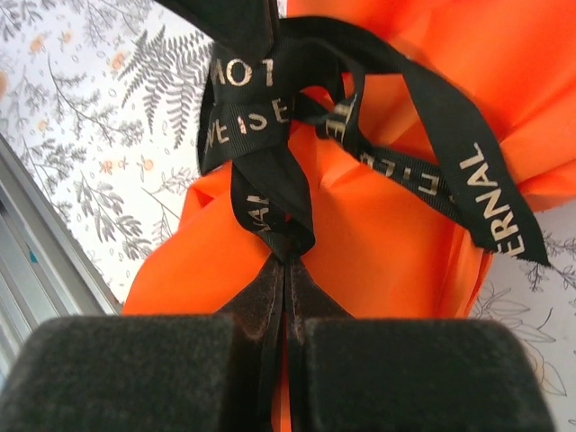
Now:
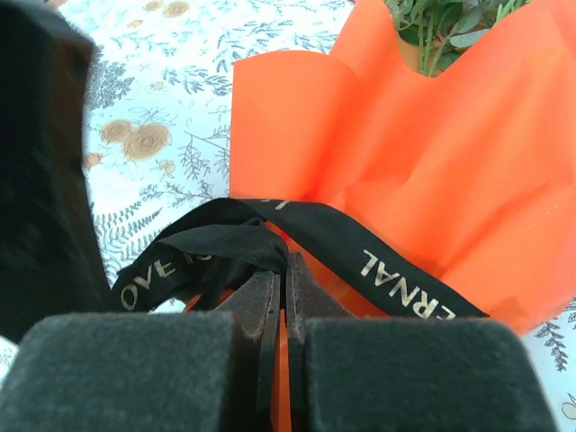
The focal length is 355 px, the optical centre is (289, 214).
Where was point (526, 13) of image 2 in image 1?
out of view
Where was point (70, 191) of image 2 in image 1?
moved
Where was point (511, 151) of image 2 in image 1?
out of view
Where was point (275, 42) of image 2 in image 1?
out of view
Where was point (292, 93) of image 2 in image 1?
out of view
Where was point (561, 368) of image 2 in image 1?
out of view
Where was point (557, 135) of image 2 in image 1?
out of view
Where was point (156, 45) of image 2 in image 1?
out of view
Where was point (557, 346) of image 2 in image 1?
out of view
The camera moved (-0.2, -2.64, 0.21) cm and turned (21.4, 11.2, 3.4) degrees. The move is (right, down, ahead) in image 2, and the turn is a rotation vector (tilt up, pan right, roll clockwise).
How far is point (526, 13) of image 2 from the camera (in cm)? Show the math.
Match in image 1: out of view, so can't triangulate
Estimated depth: about 19.8 cm
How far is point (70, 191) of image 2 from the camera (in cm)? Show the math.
Match in image 1: it moved, so can't triangulate
Estimated depth: about 10.8 cm
